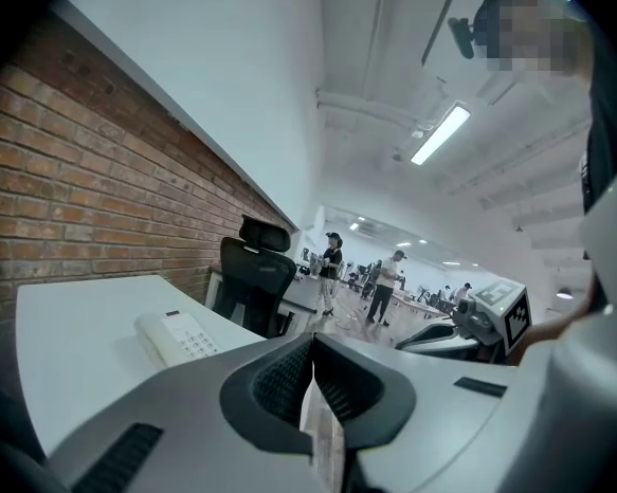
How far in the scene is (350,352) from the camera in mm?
78

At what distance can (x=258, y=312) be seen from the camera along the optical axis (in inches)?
37.72

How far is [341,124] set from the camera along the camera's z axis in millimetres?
2157

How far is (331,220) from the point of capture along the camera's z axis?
4.31 m

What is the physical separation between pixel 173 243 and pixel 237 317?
0.58 m

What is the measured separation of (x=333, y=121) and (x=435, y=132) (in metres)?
1.47

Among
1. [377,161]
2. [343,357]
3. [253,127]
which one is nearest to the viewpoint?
[343,357]

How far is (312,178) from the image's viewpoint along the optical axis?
271.5 centimetres

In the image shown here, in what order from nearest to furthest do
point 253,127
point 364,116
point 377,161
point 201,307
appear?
point 201,307, point 253,127, point 364,116, point 377,161

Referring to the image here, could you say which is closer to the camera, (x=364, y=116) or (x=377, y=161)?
(x=364, y=116)

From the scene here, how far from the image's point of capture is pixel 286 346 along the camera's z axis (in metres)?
0.09

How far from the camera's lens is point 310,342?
0.10 meters

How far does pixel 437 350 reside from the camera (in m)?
0.14

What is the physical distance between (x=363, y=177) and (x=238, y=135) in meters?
2.91

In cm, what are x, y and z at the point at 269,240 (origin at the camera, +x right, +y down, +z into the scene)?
(-22.2, -3.4, 89.2)

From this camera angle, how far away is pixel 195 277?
93.5 centimetres

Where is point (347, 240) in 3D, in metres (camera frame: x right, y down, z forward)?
(1.062, -0.161, 4.262)

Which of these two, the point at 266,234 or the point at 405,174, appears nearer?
the point at 266,234

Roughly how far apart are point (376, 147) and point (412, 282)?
3.58 metres

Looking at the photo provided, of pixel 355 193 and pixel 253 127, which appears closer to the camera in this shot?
pixel 253 127

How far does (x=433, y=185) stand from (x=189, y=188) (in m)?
4.15

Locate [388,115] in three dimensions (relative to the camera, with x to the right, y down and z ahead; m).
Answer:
(0.918, -1.522, 1.444)

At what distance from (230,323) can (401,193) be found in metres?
3.63
